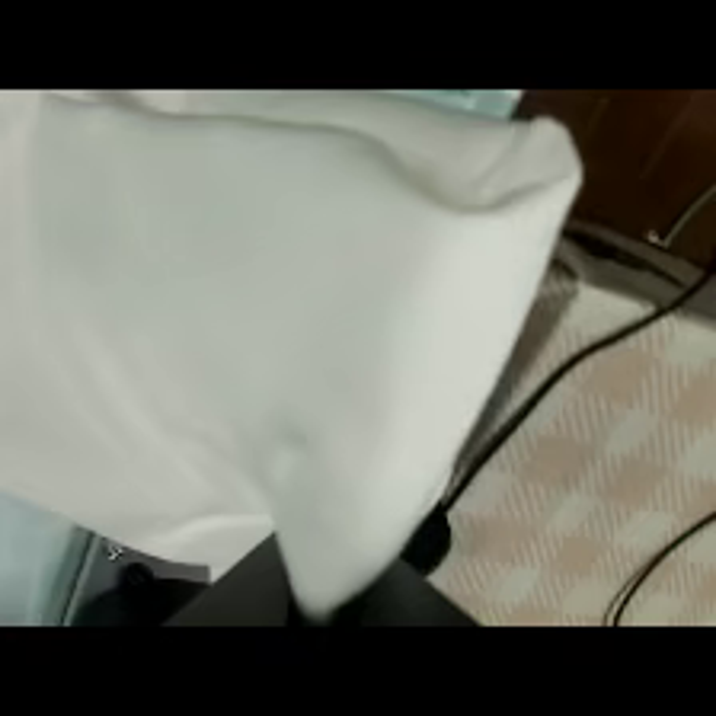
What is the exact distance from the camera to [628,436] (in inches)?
16.57

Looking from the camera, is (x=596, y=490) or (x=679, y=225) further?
(x=679, y=225)

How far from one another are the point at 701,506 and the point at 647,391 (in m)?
0.104

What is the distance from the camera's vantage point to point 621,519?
1.489ft

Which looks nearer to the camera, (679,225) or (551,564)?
(551,564)

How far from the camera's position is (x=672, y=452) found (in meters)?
0.432

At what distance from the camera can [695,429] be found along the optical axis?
1.401 feet

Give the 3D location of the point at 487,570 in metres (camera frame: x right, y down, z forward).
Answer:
(0.110, 0.107, 0.457)

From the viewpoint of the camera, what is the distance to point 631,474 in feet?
1.432

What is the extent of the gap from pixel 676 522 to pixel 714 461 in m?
0.047

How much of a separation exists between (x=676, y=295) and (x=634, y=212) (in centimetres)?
97.0

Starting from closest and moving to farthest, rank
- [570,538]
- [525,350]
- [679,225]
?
[525,350], [570,538], [679,225]

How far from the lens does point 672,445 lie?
430mm

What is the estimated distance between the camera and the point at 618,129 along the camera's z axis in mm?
1177

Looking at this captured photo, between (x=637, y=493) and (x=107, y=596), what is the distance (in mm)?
327

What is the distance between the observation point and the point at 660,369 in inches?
15.80

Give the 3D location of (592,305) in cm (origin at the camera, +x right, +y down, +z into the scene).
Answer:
(14.4, -4.8, 37.5)

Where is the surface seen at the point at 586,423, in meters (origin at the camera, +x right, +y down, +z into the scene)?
(0.155, 0.014, 0.412)

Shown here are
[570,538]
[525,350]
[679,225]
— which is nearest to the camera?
[525,350]

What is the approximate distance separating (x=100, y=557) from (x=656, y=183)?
1.154 meters

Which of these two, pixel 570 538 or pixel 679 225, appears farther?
pixel 679 225

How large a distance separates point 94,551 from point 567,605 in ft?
0.998

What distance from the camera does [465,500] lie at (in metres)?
0.425
